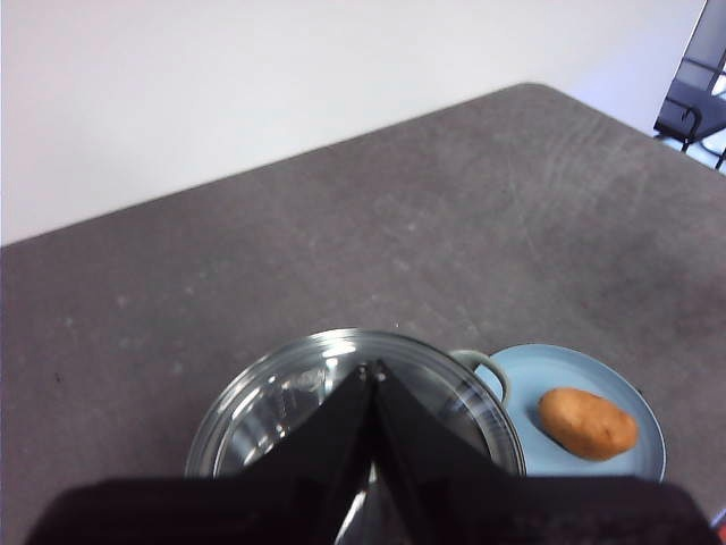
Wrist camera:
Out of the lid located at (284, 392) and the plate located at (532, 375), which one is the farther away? plate
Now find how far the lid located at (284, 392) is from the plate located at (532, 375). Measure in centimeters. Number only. 29.9
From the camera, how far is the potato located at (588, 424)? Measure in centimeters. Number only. 49.5
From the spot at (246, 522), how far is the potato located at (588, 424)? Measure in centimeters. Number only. 50.8
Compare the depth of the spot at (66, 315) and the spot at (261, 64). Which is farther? spot at (261, 64)
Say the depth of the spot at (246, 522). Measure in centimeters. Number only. 5.2
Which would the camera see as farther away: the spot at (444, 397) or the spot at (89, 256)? spot at (89, 256)
